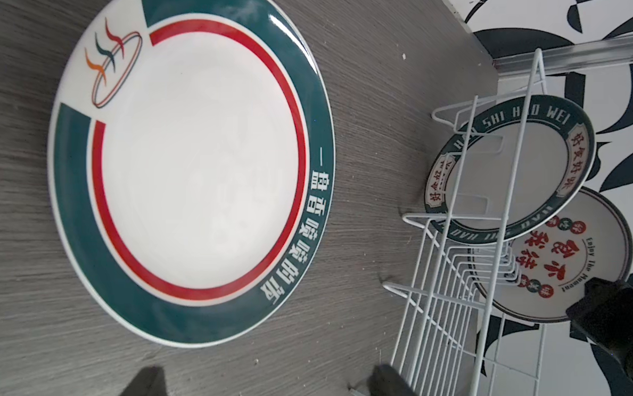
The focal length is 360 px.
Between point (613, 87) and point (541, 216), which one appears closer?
point (541, 216)

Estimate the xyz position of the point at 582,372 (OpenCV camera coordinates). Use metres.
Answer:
(0.447, 0.279, 0.702)

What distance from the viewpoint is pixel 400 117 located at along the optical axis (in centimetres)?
44.0

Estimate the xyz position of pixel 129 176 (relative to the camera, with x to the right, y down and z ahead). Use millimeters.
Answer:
(-96, -11, 170)

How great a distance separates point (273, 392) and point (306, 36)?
0.28 m

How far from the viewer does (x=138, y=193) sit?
175 mm

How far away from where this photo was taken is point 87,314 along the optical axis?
0.578 ft

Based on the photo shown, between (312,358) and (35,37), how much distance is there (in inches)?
12.12

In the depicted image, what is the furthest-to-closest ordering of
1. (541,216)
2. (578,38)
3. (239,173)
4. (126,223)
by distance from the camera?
(578,38) > (541,216) > (239,173) > (126,223)

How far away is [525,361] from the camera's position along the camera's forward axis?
2.467ft

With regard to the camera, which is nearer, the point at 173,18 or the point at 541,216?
the point at 173,18

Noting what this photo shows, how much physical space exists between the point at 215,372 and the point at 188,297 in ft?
0.24

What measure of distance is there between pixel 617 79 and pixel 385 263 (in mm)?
581

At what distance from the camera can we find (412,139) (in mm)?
469

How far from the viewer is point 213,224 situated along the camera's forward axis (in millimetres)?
220

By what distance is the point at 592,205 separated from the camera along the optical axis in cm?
53.9

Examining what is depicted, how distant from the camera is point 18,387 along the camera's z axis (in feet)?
0.50

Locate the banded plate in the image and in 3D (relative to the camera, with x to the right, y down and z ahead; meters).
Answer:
(192, 161), at (-0.074, -0.020, 0.203)
